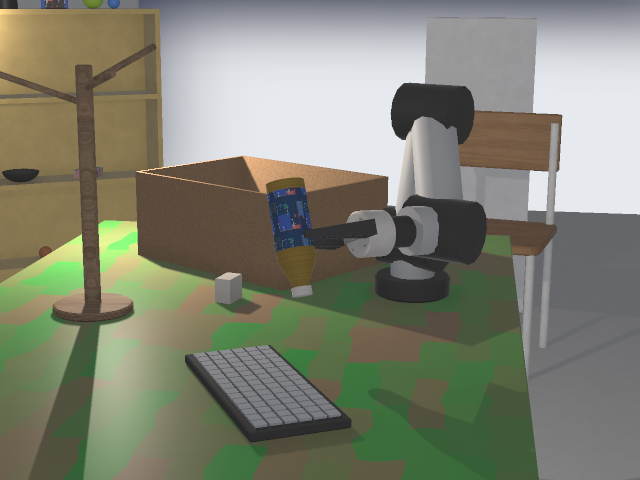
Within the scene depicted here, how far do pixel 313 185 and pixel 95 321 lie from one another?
65.2cm

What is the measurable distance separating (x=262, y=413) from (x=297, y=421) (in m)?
0.047

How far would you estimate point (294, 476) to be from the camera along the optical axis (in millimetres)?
1196

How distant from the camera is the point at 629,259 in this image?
5.307 m

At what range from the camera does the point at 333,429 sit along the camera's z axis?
4.331 feet

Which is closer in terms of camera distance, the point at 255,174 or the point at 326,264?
the point at 326,264

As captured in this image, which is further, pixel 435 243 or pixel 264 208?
pixel 264 208

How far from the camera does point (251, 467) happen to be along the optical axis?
1.218 meters

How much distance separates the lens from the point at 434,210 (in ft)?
5.681

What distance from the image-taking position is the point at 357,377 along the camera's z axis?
1.505m

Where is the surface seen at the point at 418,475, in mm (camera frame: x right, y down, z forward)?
(109, 260, 1201)

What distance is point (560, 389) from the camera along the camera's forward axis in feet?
11.668

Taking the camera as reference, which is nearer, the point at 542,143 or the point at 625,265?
the point at 542,143

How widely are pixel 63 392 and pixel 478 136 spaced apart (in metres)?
2.691

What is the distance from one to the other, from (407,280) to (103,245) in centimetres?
72.3

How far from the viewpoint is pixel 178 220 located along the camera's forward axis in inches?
82.41

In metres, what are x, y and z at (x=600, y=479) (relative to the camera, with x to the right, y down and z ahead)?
(0.748, 0.638, 2.899)

